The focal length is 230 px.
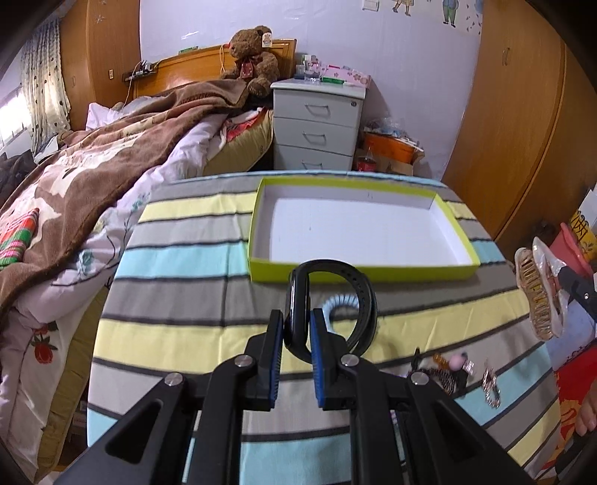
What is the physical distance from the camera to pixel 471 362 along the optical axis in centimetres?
16.9

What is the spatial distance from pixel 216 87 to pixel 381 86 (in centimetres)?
89.6

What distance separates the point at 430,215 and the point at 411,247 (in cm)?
10.4

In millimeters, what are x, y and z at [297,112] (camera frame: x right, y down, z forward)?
(9, -622, 852)

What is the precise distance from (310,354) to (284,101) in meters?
1.01

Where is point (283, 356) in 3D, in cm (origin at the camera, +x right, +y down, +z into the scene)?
(-1.0, 8.4, 18.1)

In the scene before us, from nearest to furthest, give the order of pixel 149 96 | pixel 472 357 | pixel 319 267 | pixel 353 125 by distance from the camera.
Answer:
pixel 319 267 < pixel 472 357 < pixel 353 125 < pixel 149 96

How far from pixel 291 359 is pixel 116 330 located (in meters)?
0.18

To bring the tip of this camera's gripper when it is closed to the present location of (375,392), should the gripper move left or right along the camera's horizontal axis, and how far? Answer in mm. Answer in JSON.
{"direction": "right", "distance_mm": 24}

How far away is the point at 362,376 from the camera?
0.07 m

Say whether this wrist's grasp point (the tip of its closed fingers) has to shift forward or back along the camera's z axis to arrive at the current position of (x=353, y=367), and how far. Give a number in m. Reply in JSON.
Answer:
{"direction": "back", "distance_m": 0.059}

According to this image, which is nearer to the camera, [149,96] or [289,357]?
[289,357]

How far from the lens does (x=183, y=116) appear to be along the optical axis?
67.0 centimetres

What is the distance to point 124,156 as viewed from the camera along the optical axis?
0.58m

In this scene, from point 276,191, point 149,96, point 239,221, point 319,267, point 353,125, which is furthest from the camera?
point 149,96

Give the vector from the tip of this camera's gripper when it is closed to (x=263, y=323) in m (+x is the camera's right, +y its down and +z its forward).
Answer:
(-0.028, 0.025, 0.069)

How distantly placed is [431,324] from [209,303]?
0.747ft

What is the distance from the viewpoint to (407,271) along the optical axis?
21.4 centimetres

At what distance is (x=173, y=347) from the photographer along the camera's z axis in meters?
0.17

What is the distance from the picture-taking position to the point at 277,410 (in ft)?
0.49

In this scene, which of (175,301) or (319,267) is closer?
(319,267)

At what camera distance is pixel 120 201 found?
15.90 inches

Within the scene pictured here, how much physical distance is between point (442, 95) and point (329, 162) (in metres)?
0.86

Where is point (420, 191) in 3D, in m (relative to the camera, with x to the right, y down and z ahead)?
(0.196, -0.103, 0.311)

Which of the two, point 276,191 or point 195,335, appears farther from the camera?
point 276,191

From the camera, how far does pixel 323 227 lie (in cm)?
28.2

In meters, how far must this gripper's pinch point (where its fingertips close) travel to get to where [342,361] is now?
0.06
